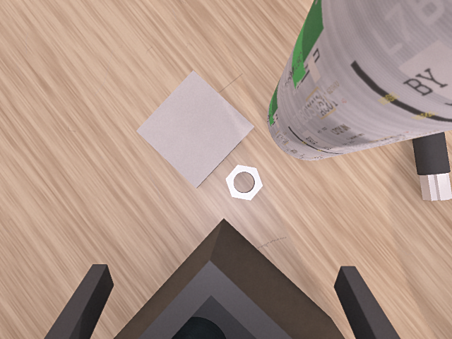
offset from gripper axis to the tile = Left by 0.7 in, then up by 1.5 in.
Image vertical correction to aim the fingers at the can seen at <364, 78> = Up.
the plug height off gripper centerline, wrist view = Up by 1.0 in.
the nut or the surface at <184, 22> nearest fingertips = The nut.
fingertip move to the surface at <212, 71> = Left by 0.3 in, then up by 2.7 in, then forward by 4.0 in.
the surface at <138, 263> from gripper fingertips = 3.0 in.
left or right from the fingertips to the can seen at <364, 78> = Right.
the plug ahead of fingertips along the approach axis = 2.1 in.
